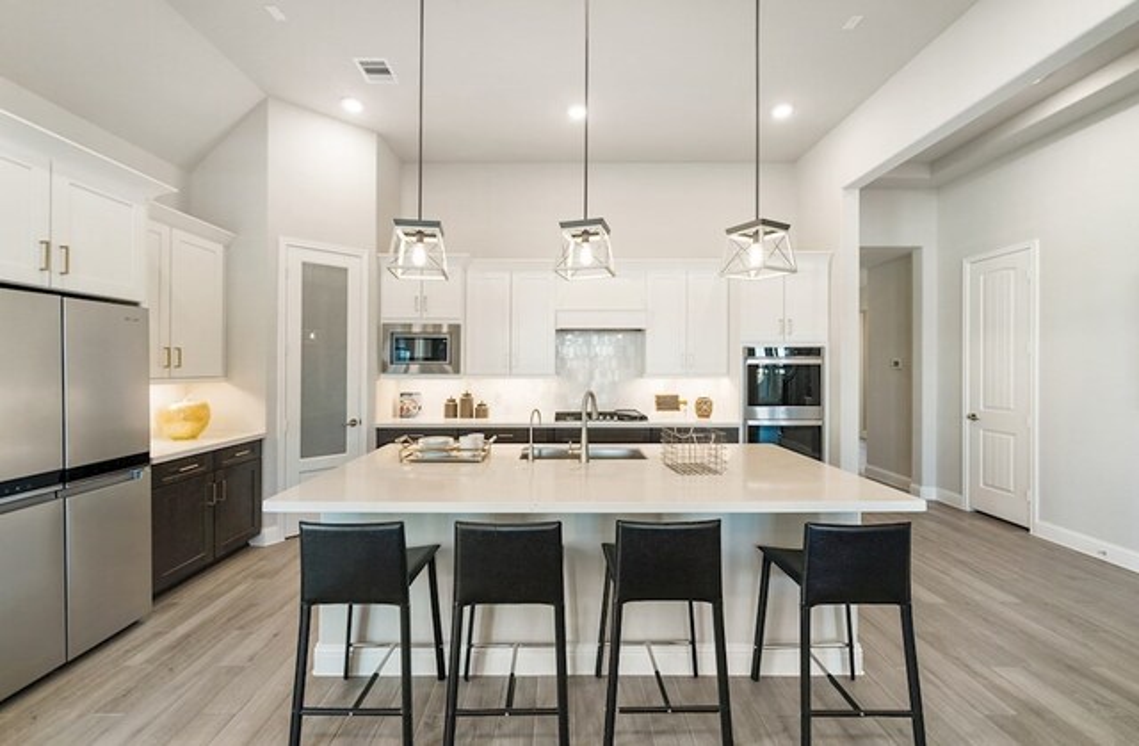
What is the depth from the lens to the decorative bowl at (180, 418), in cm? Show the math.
Opposite edges: (156, 420), (210, 419)
Physical span parallel to the image plane ≈ 39.2 cm
Apparent span = sqrt((210 - 156)^2 + (420 - 419)^2) = 54 px
Focal length ≈ 520 px
Depth = focal length * physical span / apparent span = 520 * 39.2 / 54 = 377.5 cm
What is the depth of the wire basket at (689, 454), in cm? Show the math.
Opposite edges: (660, 451), (725, 451)
Physical span parallel to the image plane ≈ 34.8 cm
Apparent span = 725 - 660 = 65 px
Depth = focal length * physical span / apparent span = 520 * 34.8 / 65 = 278.4 cm
